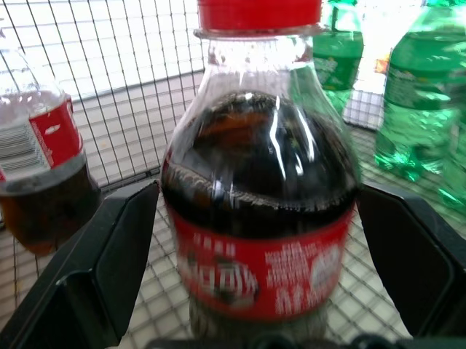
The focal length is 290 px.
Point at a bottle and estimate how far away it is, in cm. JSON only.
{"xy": [262, 211], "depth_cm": 6.9}
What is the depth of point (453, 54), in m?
0.202
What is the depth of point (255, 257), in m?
0.075
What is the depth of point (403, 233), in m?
0.074
